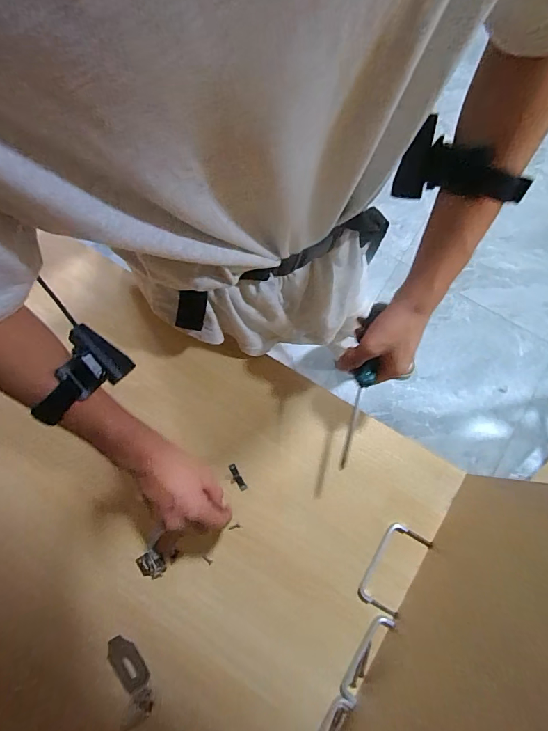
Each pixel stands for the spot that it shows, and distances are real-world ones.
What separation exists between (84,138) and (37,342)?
0.224 m

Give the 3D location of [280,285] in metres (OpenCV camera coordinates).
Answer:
(0.008, -0.094, 0.465)

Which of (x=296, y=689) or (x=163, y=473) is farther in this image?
(x=296, y=689)

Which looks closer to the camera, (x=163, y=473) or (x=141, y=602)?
(x=163, y=473)

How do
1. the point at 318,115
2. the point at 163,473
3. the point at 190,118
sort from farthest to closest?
the point at 163,473, the point at 318,115, the point at 190,118

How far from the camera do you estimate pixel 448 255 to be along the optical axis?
36.5cm

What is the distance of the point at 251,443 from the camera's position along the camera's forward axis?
536 mm

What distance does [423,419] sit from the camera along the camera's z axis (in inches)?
48.92

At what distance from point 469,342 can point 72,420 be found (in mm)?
1247

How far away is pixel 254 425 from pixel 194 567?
0.637 feet

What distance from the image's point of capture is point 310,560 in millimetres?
499

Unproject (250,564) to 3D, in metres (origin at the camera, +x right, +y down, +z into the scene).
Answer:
(-0.029, 0.251, 0.500)

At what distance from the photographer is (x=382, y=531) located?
1.667 ft

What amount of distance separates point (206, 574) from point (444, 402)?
0.984 m

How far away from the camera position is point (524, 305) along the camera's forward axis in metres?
1.325

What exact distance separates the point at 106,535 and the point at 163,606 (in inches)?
4.48

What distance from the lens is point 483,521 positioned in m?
0.464

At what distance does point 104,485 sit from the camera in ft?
1.699

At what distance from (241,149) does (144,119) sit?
0.058 m

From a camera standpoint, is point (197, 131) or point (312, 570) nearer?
point (197, 131)

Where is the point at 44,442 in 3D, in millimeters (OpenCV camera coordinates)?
(-307, 103, 528)

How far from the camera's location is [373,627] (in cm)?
48.3

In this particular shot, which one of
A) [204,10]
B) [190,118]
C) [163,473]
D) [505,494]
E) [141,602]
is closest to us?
[204,10]
